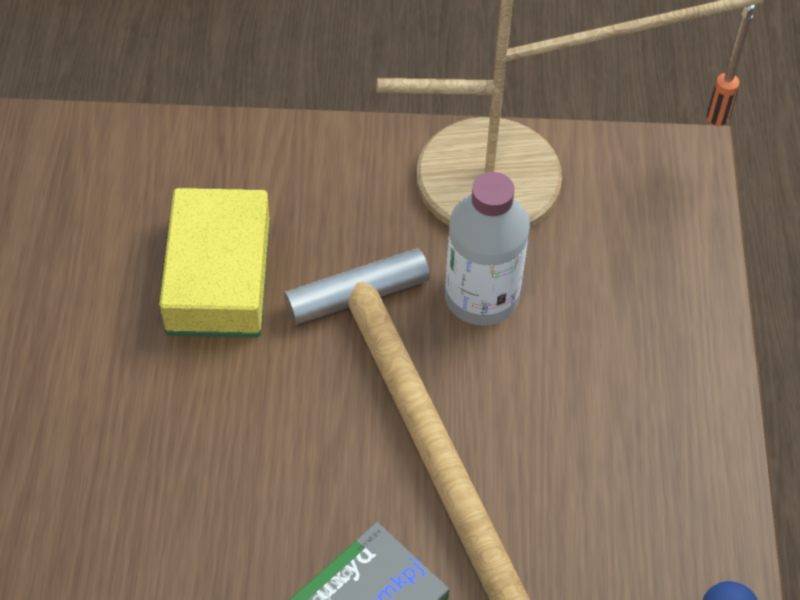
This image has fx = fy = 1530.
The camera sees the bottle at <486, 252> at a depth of 43 inches.
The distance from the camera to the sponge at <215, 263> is 45 inches.
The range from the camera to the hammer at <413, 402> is 44 inches.
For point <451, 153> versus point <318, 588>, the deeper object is point <451, 153>.
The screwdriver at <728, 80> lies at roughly 46 inches from the camera.
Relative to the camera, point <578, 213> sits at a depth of 49 inches.
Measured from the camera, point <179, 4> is 103 inches away.
